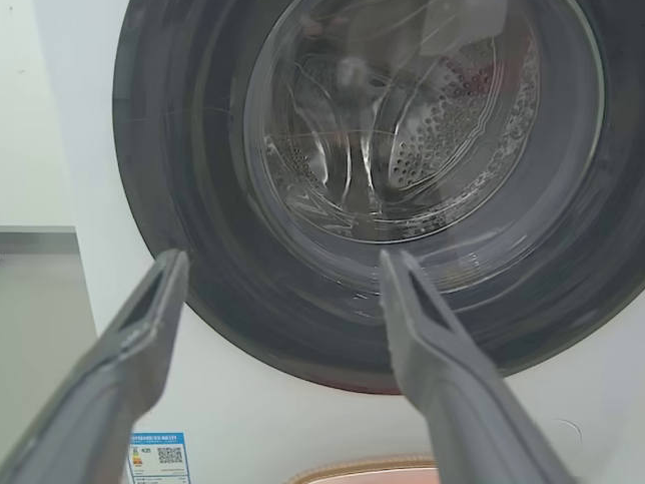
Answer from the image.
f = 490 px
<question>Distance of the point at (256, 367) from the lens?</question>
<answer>489 mm</answer>
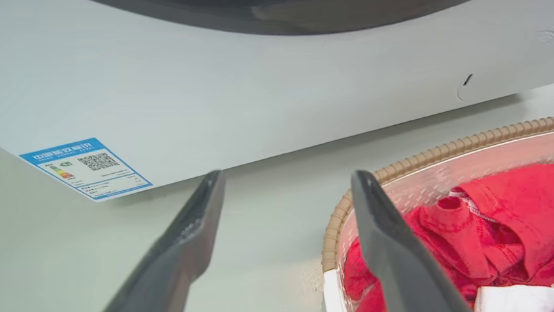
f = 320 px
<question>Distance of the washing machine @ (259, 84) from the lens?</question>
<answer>220 mm</answer>
